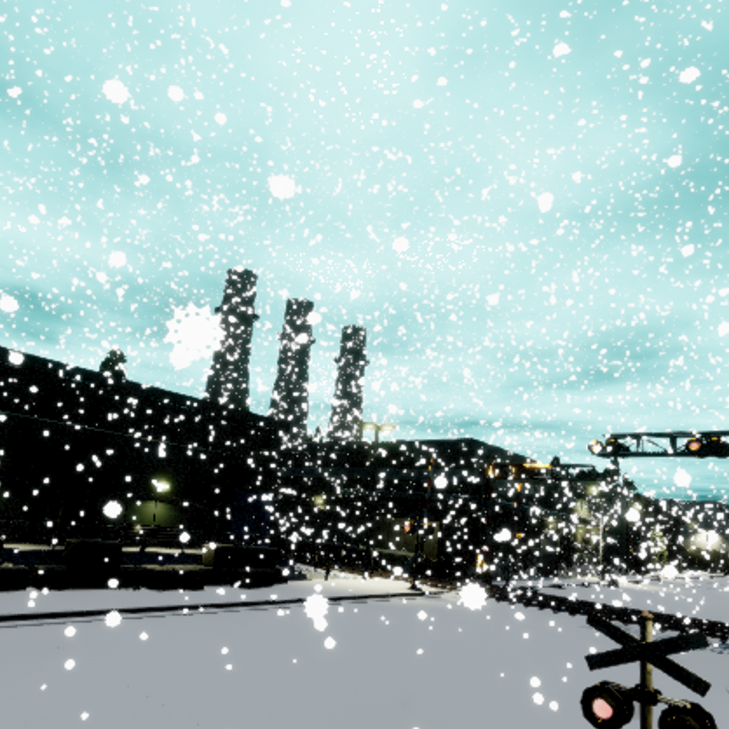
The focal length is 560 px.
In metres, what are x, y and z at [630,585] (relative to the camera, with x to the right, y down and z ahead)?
(27.90, 23.74, 58.43)

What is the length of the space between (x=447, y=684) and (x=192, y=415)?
91.7 feet

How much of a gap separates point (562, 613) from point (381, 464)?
2324cm

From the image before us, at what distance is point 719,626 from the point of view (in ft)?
92.1

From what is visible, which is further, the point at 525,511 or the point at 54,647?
the point at 525,511

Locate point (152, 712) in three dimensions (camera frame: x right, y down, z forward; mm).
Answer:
(-3920, 6462, 9376)

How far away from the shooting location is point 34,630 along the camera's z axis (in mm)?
14154

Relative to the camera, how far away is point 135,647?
533 inches

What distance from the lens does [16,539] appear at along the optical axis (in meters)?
19.3

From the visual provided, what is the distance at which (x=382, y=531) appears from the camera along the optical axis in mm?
41842

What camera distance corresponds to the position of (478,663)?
16018 mm

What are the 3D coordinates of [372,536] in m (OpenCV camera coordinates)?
(0.52, 13.69, 42.35)

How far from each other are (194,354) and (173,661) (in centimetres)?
1402

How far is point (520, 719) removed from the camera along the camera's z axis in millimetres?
11378

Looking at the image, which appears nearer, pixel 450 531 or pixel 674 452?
pixel 674 452

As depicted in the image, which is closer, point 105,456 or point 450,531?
point 105,456

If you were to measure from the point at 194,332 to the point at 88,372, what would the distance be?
109ft

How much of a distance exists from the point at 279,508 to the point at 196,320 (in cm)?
4972

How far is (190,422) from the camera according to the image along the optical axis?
37062 millimetres

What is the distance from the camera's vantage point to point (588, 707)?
525 cm

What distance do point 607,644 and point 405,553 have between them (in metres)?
19.7

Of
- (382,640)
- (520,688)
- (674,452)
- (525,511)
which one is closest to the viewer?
(520,688)

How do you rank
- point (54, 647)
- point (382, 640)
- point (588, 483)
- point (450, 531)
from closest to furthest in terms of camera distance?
1. point (54, 647)
2. point (382, 640)
3. point (450, 531)
4. point (588, 483)
